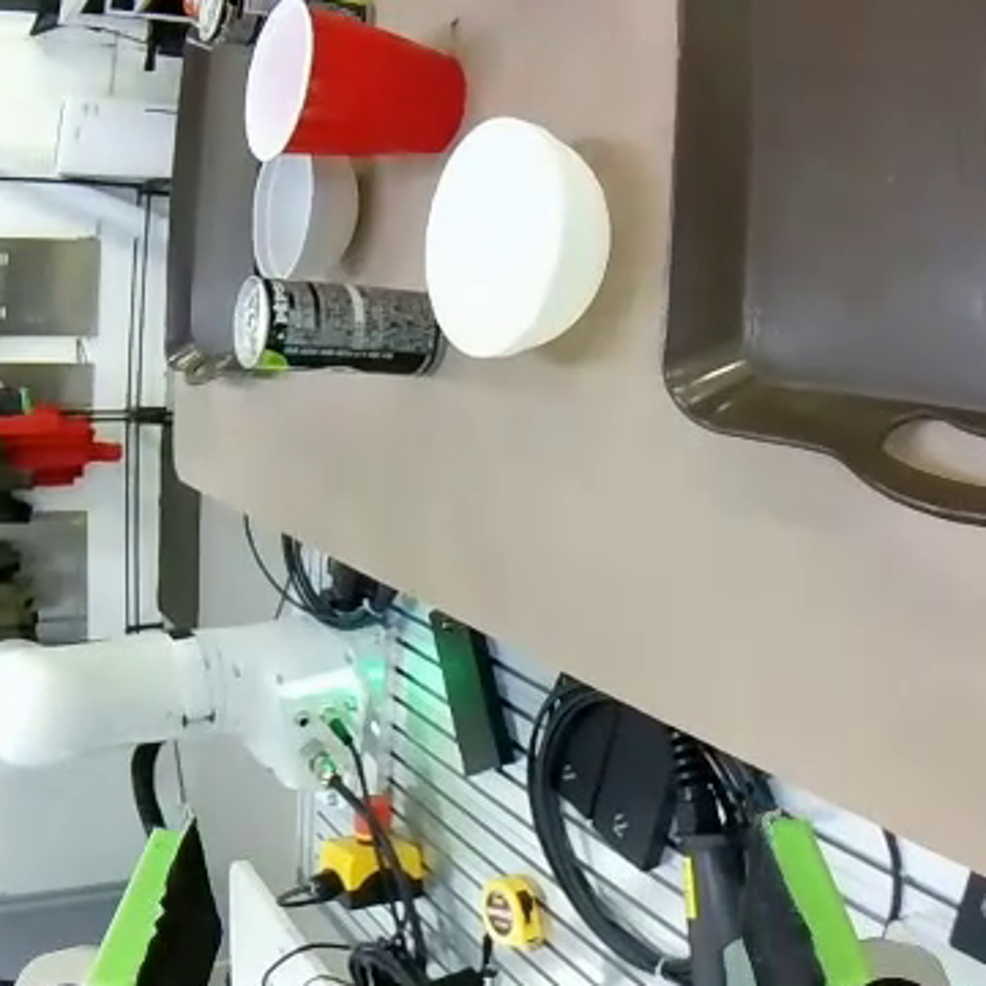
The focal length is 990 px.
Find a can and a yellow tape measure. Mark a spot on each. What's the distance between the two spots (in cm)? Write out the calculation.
Can: at (290, 326), depth ≈ 51.9 cm
Yellow tape measure: at (514, 916), depth ≈ 77.6 cm
Gap in the image plane ≈ 43.6 cm
Depth gap = 77.6 - 51.9 = 25.7 cm
Total distance = sqrt(gap in the image plane^2 + depth gap^2) = sqrt(43.6^2 + 25.7^2) = 50.6 cm
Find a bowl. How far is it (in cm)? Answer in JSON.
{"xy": [520, 233], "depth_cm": 41.7}
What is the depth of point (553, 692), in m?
0.704
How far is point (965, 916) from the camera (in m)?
0.434
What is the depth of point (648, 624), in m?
0.439
